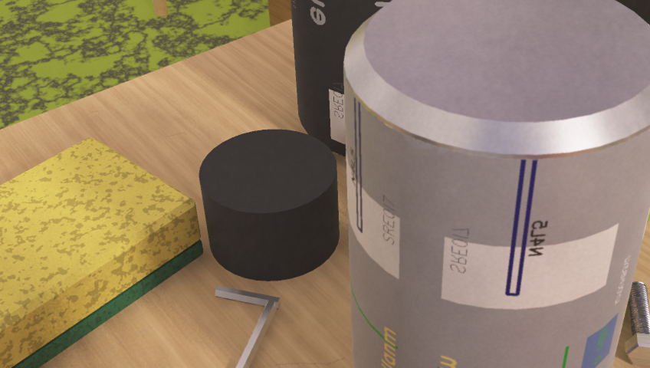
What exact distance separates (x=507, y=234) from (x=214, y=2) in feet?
6.109

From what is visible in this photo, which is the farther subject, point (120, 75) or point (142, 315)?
point (120, 75)

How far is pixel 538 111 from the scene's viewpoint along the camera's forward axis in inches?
6.29

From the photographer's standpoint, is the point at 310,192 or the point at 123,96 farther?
the point at 123,96

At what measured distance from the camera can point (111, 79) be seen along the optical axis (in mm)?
1731

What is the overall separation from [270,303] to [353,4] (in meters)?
0.103

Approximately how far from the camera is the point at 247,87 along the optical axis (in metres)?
0.399

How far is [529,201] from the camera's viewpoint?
16.3cm

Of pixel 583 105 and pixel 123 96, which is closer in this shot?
pixel 583 105

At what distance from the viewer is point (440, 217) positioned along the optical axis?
6.71 inches

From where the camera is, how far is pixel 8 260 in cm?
27.9

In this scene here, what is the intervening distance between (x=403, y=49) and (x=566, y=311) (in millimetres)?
62

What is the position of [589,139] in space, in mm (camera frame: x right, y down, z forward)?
(46, -8, 158)

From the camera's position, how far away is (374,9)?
302 millimetres

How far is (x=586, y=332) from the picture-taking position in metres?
0.191

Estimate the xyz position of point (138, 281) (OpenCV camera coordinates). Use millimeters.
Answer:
(-61, 32, 296)

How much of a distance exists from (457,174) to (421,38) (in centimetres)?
3.4
